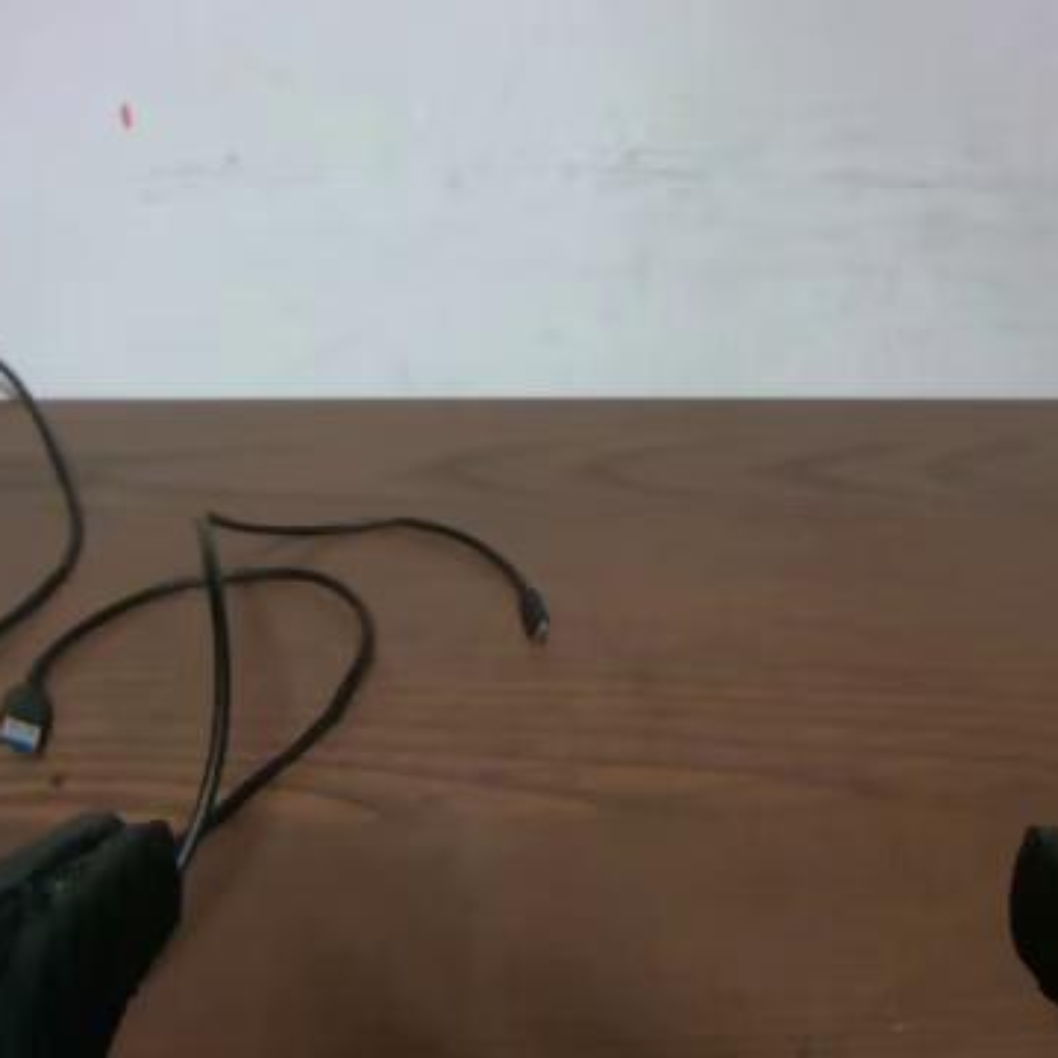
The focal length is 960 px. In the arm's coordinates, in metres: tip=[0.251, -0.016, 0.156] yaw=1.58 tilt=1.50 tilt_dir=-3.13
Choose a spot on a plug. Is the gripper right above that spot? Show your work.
Plug: at (24, 724)
Where the gripper would land: below the image
Offset right in the image ≈ -0.197 m
Offset up in the image ≈ 0.188 m
Image right, in the arm's axes = (cos(yaw), sin(yaw)) = (cos(1.58), sin(1.58)) = (-0.009, 1.000)
Image up, in the arm's axes = (-sin(yaw), cos(yaw)) = (-1.000, -0.009)
Move = offset right × image right + offset up × image up = -0.197 × (-0.009, 1.000) + 0.188 × (-1.000, -0.009) = (-0.186, -0.199) m
Goal = tip + move = (0.251, -0.016) + (-0.186, -0.199) = (0.065, -0.215) m
Length of the move = √((-0.186)² + (-0.199)²) = 0.272 m
Lined up (within 0.02 m)? 0.272 ≥ 0.02, so no
